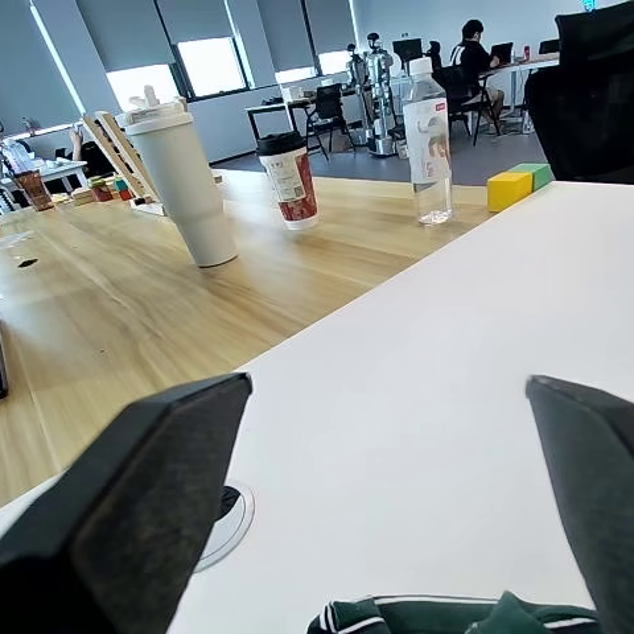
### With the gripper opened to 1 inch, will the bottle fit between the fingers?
No

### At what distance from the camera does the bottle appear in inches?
Looks like 21.1 inches.

